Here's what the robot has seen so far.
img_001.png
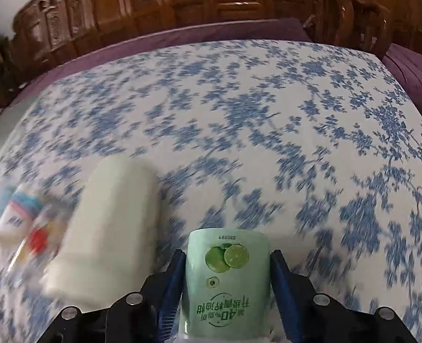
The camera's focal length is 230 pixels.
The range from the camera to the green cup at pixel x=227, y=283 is 3.6 inches.
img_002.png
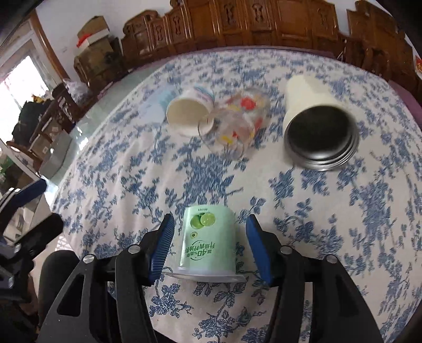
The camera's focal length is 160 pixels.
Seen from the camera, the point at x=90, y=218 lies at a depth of 8.6 inches.
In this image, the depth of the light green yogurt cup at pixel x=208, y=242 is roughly 4.4 inches.
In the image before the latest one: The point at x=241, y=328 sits 3.3 inches from the camera.
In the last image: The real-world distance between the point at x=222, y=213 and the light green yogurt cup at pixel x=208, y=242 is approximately 1.0 inches.
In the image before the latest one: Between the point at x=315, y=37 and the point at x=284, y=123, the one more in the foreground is the point at x=284, y=123.
